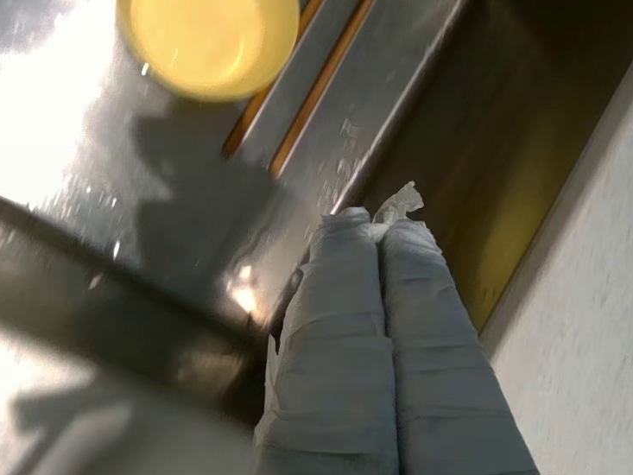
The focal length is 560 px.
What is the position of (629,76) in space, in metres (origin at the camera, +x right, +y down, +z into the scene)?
(0.174, -0.089, 0.310)

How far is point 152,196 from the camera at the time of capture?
410 mm

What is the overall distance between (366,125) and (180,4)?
0.168 meters

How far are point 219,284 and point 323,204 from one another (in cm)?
10.6

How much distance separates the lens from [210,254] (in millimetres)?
426

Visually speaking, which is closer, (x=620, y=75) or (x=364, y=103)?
(x=620, y=75)

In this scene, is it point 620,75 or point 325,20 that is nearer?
point 620,75

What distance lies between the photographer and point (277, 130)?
1.447 ft

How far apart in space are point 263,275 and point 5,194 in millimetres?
190

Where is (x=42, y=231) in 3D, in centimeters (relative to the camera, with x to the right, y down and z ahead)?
(-18.9, -0.4, 38.5)

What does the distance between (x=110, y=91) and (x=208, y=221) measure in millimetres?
114

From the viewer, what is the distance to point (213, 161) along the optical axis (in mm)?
425

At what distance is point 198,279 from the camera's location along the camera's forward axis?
42.4 centimetres

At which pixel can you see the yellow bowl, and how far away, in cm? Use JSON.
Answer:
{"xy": [207, 20], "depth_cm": 41.2}

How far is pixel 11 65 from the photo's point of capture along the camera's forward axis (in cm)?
37.4

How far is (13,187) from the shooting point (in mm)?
377

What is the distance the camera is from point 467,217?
36.2cm

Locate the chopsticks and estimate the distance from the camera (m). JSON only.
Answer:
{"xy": [324, 73], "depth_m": 0.450}
